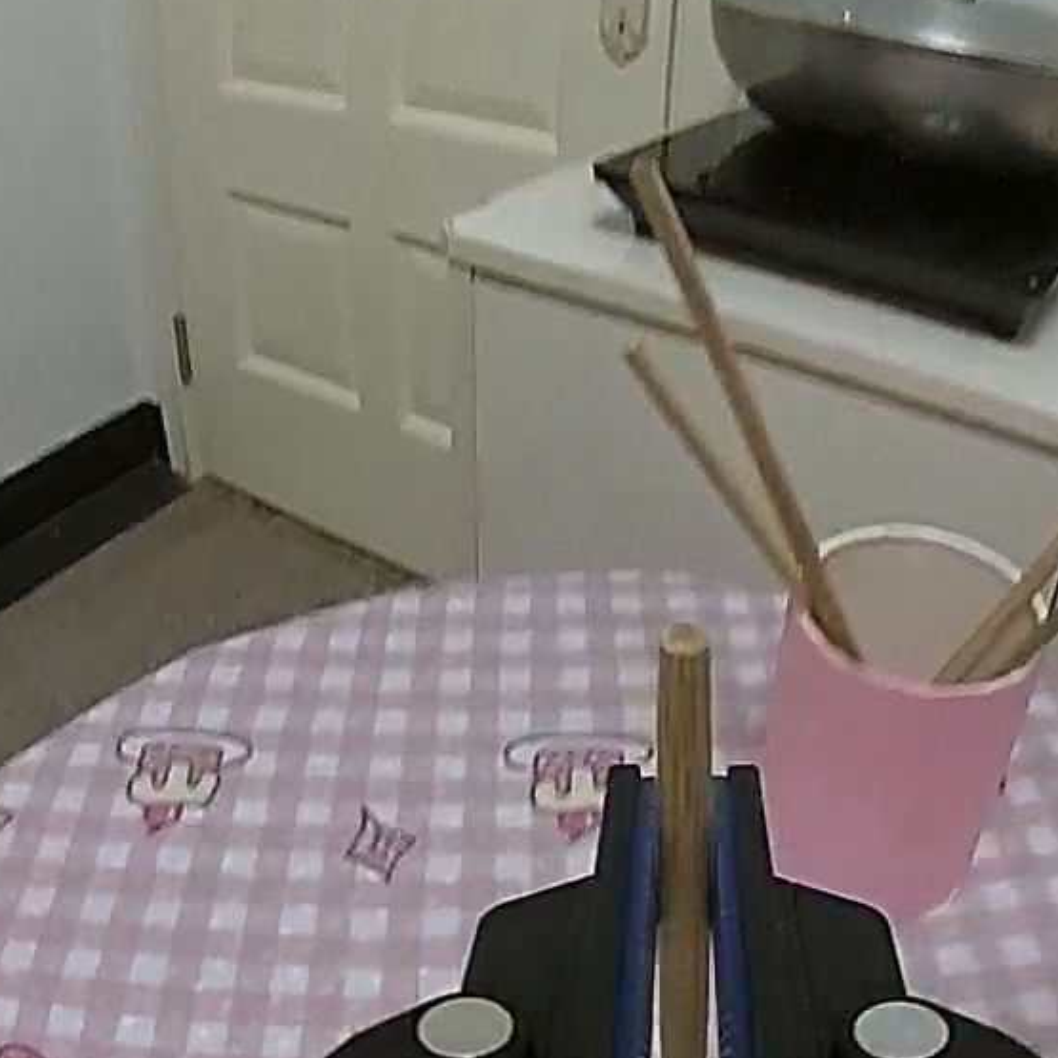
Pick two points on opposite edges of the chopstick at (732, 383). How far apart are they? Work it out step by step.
Real size ≈ 14.8 cm
Opposite edges: (640, 161), (844, 654)
Apparent size = √((844 - 640)² + (654 - 161)²) = 534 px
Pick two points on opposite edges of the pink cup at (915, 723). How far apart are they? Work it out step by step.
Real size ≈ 7.5 cm
Opposite edges: (772, 681), (1011, 752)
Apparent size = √((1011 - 772)² + (752 - 681)²) = 249 px
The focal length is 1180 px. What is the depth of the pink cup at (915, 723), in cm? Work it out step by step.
Distance from the camera = focal length · real size / apparent size = 1180 · 7.5 / 249 = 35.5 cm
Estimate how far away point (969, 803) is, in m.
0.345
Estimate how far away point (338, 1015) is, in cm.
32.3
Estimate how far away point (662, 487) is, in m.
0.681
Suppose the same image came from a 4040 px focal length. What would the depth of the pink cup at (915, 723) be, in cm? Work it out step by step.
Distance from the camera = focal length · real size / apparent size = 4040 · 7.5 / 249 = 121.7 cm
